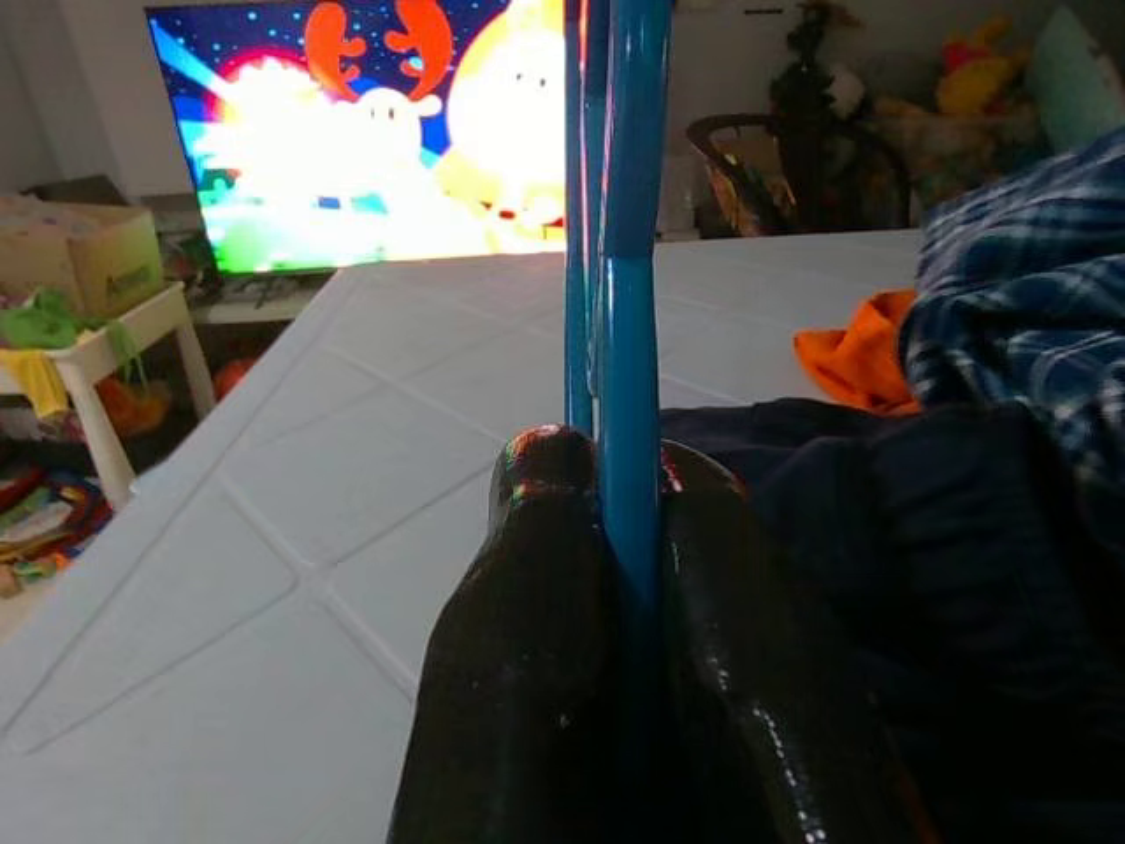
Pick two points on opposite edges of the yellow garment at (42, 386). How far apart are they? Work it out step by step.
Actual size ≈ 13.8 cm
Edge pixels: (17, 350), (59, 410)
Size in pixels = sqrt((59 - 17)^2 + (410 - 350)^2) = 73 px
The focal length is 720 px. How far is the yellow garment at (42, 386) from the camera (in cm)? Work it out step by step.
Distance from the camera = focal length * actual size / size in pixels = 720 * 13.8 / 73 = 136.1 cm
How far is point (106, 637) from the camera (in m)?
0.241
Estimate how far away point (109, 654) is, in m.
0.233
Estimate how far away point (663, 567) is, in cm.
6.9
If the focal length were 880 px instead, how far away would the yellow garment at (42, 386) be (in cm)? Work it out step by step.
Distance from the camera = focal length * actual size / size in pixels = 880 * 13.8 / 73 = 166.4 cm
